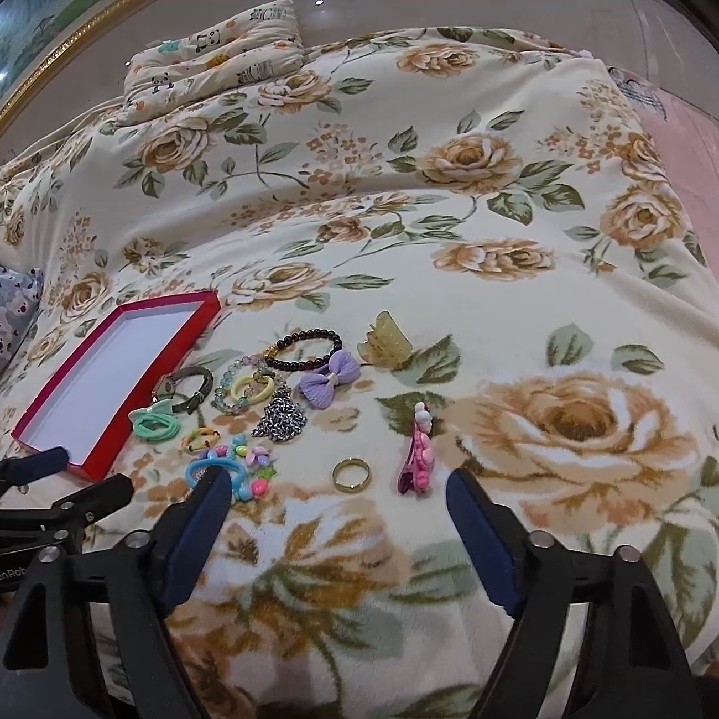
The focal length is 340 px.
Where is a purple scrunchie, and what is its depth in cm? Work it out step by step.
Position in the image: (318, 385)
Edge pixels: (307, 399), (352, 355)
Size in the image = √((352 − 307)² + (399 − 355)²) = 63 px
Real size ≈ 4.9 cm
Distance = focal length × real size / size in the image = 340 × 4.9 / 63 = 26.4 cm
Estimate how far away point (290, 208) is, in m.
0.582
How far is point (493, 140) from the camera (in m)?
0.444
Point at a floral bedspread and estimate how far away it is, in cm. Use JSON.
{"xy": [472, 183], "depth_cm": 49.2}
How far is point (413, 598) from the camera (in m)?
0.138
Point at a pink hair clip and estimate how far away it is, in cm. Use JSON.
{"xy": [413, 478], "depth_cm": 17.9}
